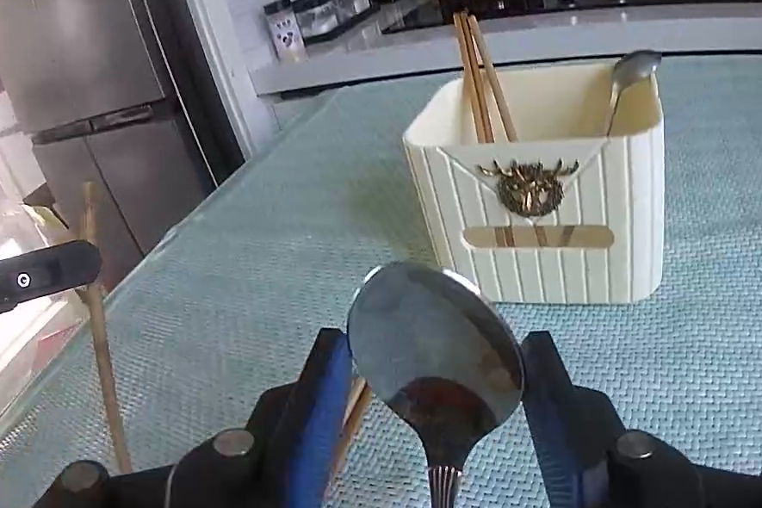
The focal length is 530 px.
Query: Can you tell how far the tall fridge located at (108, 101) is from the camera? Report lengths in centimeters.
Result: 105.1
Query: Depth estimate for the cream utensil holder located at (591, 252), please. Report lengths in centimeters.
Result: 31.6
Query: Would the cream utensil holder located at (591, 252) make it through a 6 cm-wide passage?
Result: nope
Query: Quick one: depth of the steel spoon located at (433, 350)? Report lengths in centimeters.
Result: 10.4
